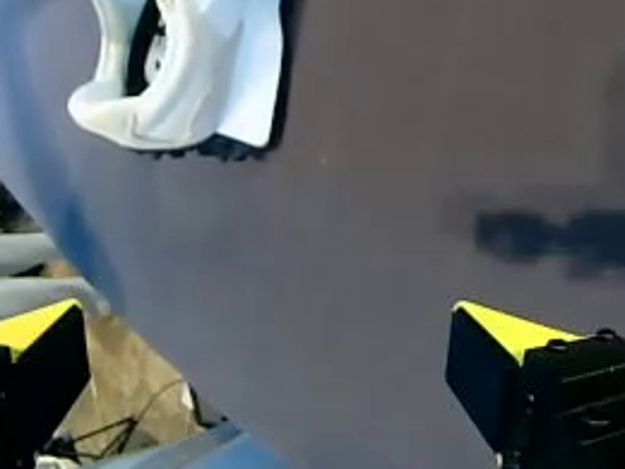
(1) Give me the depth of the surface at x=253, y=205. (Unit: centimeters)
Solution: 36.0
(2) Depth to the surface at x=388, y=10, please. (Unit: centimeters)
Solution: 26.9
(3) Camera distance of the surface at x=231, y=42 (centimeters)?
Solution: 26.5
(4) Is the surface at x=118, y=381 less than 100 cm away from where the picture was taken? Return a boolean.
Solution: False
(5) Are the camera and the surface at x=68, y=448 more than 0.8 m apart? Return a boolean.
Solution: True
